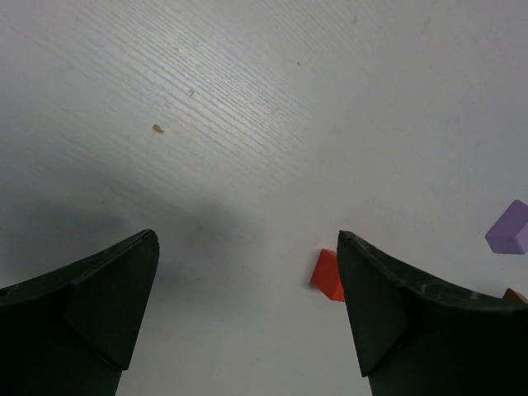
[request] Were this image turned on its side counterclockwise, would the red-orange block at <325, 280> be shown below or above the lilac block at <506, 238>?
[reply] Below
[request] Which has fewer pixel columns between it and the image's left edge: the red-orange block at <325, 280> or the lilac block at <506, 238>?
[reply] The red-orange block
